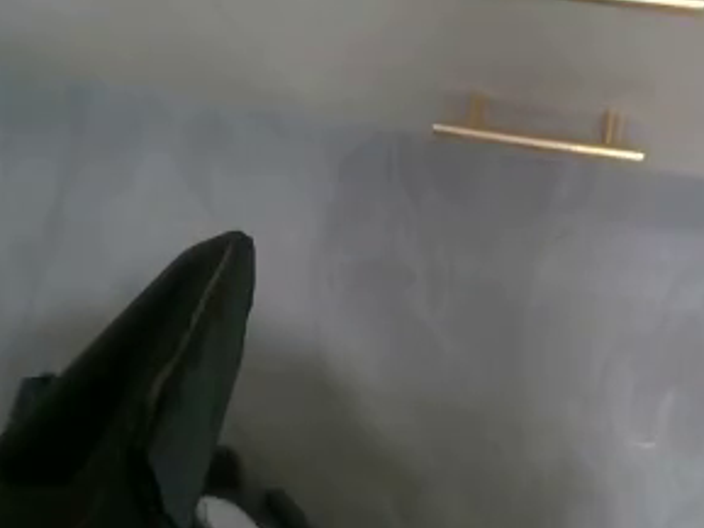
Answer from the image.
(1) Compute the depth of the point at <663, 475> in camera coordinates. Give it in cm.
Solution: The depth is 66.4 centimeters.
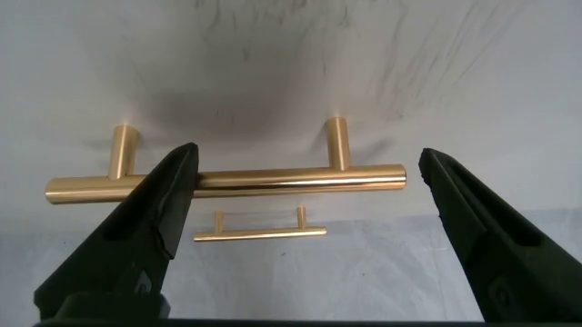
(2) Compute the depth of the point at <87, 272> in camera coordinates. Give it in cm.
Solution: The depth is 8.1 centimeters.
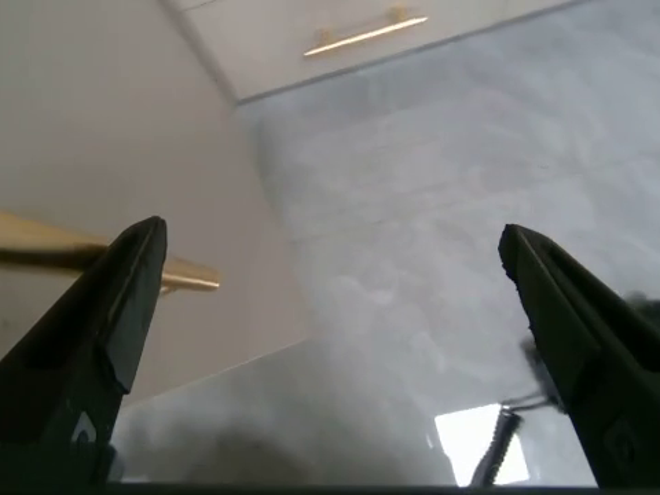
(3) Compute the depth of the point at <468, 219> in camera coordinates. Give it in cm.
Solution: The depth is 75.9 centimeters.
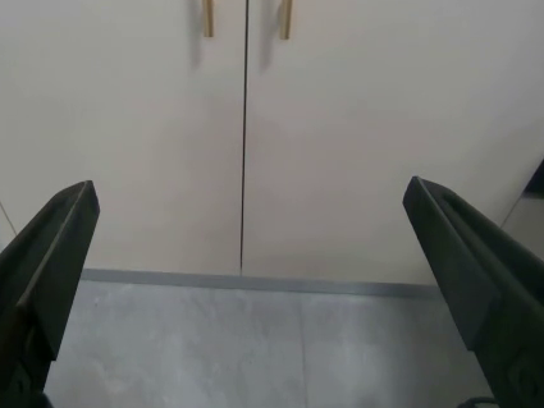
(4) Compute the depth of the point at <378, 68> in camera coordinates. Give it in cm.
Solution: The depth is 50.1 centimeters.
